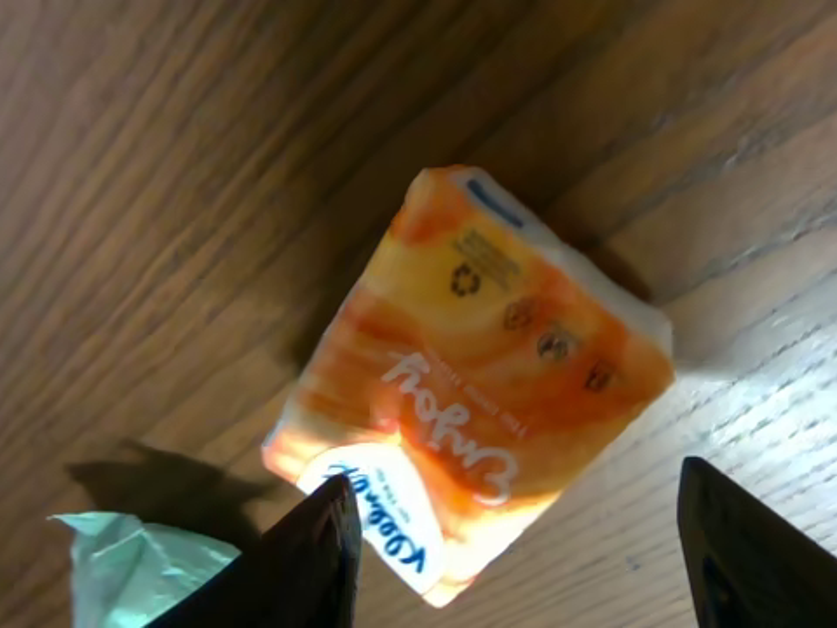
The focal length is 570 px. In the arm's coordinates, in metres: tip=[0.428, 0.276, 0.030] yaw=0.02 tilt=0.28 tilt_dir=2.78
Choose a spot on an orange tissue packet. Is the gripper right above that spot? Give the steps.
Orange tissue packet: at (473, 377)
Spot straight below the gripper: (506, 509)
Offset right in the image ≈ -0.007 m
Offset up in the image ≈ 0.023 m
Image right, in the arm's axes = (cos(yaw), sin(yaw)) = (cos(0.02), sin(0.02)) = (1.000, 0.020)
Image up, in the arm's axes = (-sin(yaw), cos(yaw)) = (-0.020, 1.000)
Move = offset right × image right + offset up × image up = -0.007 × (1.000, 0.020) + 0.023 × (-0.020, 1.000) = (-0.007, 0.023) m
New position = tip + move = (0.428, 0.276) + (-0.007, 0.023) = (0.421, 0.299) m
Distance to move = √((-0.007)² + 0.023²) = 0.024 m
Lined up (within 0.02 m)? 0.024 ≥ 0.02, so no
